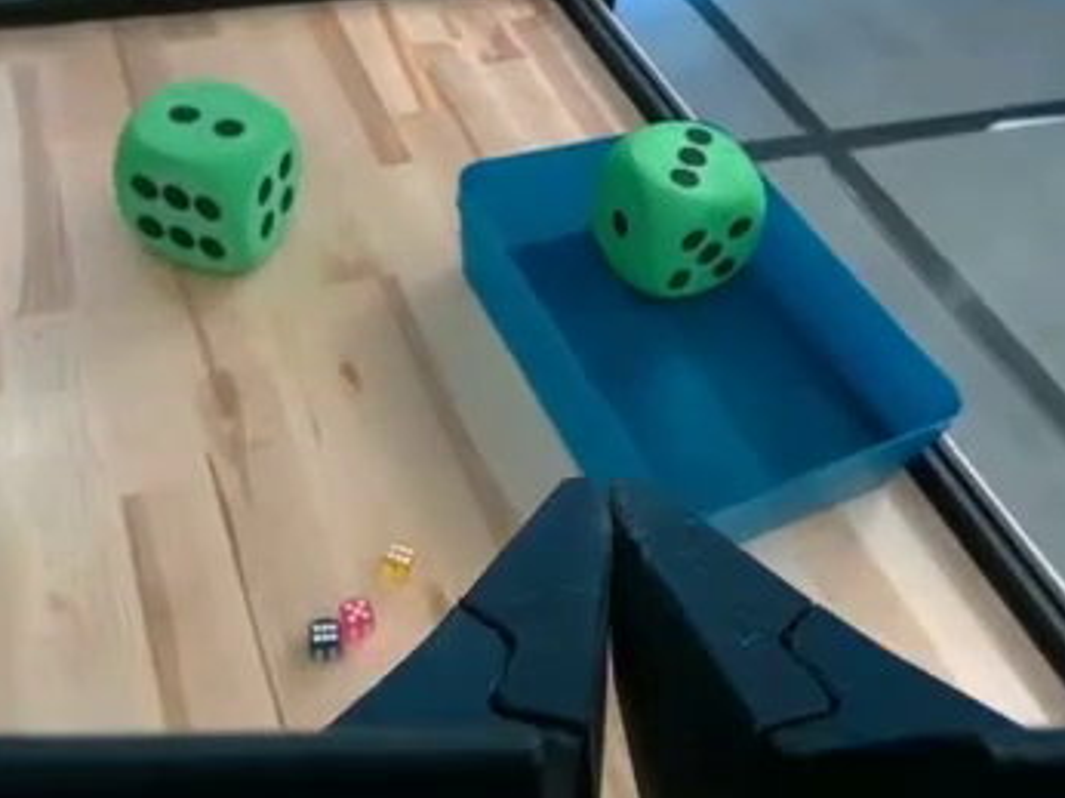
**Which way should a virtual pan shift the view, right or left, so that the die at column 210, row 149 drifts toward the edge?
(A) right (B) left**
A

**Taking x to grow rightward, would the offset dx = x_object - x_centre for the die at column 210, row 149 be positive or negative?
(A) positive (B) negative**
B

